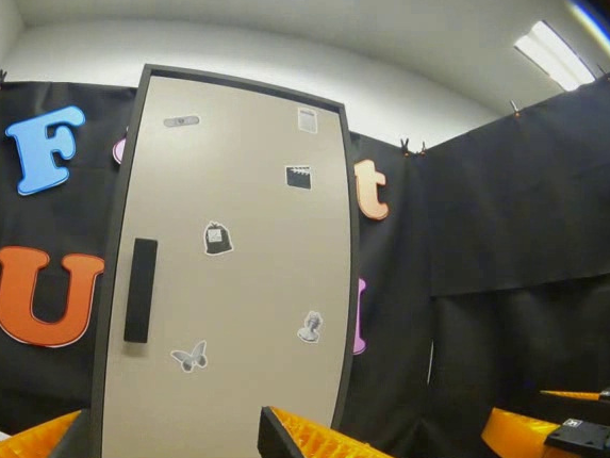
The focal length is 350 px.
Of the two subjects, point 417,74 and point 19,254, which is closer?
point 19,254

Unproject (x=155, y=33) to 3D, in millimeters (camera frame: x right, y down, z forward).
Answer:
(-671, -1240, 1441)

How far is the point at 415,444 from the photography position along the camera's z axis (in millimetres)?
979

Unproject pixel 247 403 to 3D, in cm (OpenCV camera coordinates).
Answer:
(-6.3, 27.2, 41.1)

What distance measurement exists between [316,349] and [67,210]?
76.9 cm

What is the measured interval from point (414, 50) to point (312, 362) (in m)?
2.09

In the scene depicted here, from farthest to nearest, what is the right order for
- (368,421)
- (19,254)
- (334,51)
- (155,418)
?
(334,51)
(368,421)
(19,254)
(155,418)

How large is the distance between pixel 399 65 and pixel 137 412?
2.32 m

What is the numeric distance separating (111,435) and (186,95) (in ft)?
1.96

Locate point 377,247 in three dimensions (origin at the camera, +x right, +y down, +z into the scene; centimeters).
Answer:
(25.3, 6.6, 116.0)

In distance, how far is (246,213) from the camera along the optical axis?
0.48m

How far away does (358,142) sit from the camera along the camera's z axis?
129.2 centimetres

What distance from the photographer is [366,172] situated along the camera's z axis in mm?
1261

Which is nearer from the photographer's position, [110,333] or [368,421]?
[110,333]

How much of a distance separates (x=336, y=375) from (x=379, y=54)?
80.74 inches

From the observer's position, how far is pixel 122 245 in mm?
389

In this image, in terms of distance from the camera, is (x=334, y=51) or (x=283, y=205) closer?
(x=283, y=205)

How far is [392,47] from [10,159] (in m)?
2.05

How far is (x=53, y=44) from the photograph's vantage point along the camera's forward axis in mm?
1195

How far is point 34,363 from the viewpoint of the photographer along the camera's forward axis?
0.56 meters

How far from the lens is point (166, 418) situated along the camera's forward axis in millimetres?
353

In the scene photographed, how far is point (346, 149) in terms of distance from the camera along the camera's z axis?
61.0cm

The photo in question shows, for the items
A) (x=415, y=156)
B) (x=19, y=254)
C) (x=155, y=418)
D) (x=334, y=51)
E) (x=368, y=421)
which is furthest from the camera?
(x=334, y=51)
